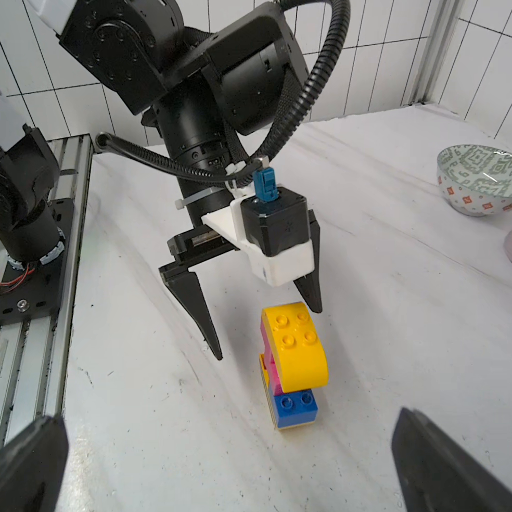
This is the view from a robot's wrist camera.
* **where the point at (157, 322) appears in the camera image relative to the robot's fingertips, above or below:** above
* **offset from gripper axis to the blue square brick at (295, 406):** right by 54 mm, then down by 149 mm
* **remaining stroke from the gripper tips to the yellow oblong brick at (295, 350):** 128 mm
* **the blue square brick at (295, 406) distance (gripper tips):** 204 mm
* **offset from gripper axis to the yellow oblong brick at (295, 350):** right by 48 mm, then down by 93 mm
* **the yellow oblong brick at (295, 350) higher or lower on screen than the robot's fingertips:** higher
